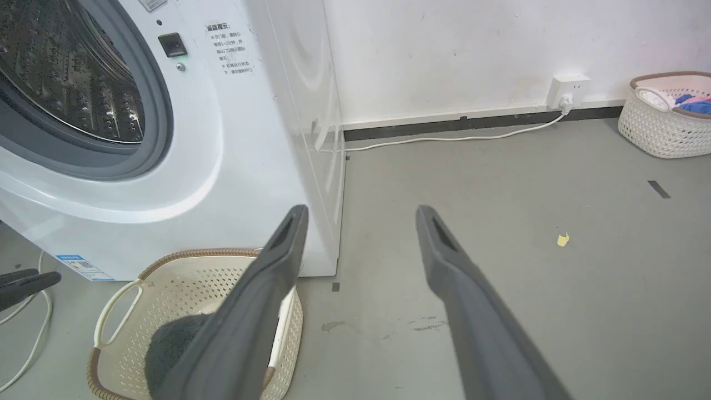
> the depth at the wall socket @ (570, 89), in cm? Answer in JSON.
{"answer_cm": 77.0}
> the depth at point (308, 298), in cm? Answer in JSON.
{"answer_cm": 56.8}
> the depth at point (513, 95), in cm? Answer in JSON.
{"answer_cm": 81.8}
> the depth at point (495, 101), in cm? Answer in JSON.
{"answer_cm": 83.2}
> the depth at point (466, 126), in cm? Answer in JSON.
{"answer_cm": 87.9}
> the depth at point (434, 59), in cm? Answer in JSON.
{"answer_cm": 75.2}
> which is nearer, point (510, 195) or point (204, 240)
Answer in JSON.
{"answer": "point (204, 240)"}
